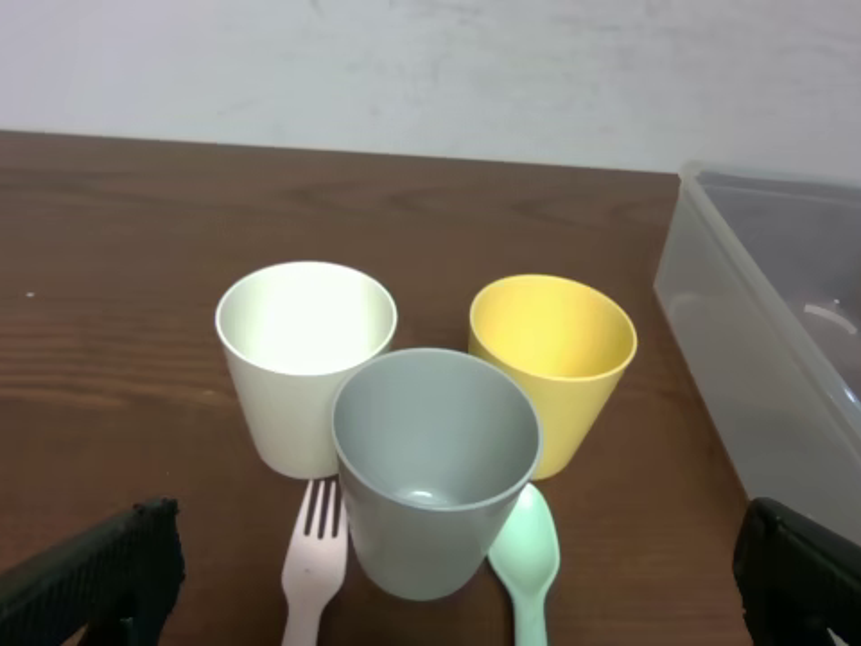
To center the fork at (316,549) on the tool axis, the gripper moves 6 cm left and 13 cm down.
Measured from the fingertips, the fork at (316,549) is 18 cm away.
